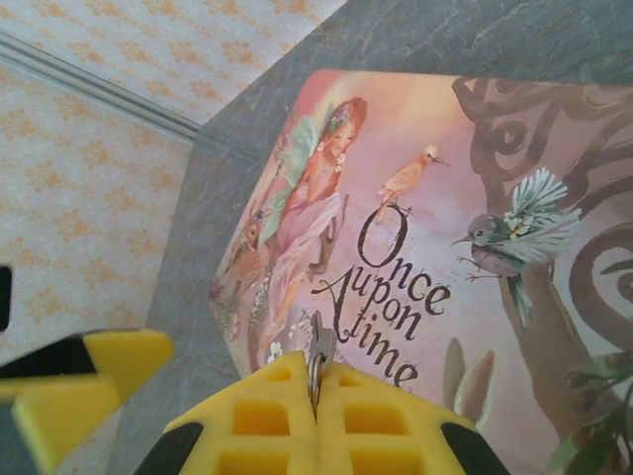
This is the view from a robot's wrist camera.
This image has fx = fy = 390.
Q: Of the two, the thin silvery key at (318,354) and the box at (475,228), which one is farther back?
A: the box
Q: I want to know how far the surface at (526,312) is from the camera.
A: 10.5cm
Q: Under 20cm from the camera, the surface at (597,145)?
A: yes
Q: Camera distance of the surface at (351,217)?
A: 17.9cm
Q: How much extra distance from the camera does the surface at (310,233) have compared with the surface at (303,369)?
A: 11.8cm
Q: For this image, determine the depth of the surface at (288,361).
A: 8.7cm
